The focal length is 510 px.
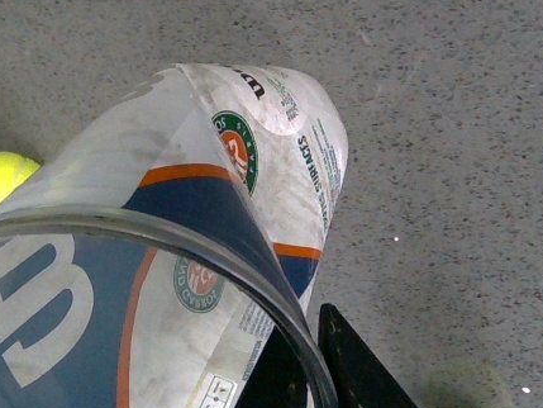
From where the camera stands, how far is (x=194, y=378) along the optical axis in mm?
118

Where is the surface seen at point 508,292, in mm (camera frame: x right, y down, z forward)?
(145, 54, 312)

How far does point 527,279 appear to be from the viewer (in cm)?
30.5

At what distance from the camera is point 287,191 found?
0.154 m

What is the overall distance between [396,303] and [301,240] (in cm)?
21.2

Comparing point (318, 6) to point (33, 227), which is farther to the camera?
point (318, 6)

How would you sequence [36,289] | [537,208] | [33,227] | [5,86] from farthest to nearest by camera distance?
[5,86] > [537,208] > [36,289] > [33,227]

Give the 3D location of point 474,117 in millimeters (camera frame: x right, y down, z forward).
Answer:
(110, -47, 277)

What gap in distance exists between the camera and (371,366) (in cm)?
7.9

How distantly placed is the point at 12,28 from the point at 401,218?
29.5cm

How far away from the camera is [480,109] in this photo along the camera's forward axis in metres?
0.274

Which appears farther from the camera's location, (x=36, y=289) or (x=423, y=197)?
(x=423, y=197)

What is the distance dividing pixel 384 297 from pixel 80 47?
264mm

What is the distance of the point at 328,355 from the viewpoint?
81 millimetres

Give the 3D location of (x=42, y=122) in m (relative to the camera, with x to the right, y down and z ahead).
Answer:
(-0.173, -0.062, 0.378)

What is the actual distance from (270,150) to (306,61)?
15.5 cm

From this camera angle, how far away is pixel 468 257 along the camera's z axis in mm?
310

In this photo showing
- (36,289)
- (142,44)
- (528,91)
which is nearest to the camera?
(36,289)

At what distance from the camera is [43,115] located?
1.233ft

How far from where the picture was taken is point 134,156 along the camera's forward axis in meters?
0.085

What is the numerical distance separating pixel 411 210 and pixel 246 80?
0.179 metres

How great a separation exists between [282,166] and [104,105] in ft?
0.776

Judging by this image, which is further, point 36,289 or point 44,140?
point 44,140
